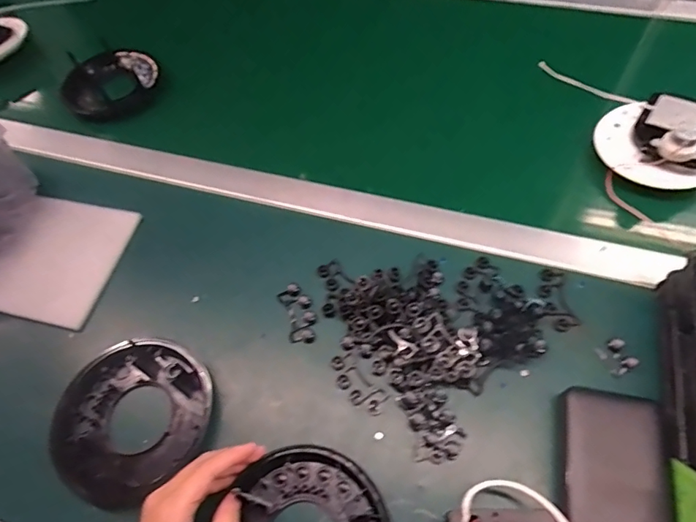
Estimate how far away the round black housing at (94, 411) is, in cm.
39.8
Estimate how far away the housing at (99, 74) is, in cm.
61.6
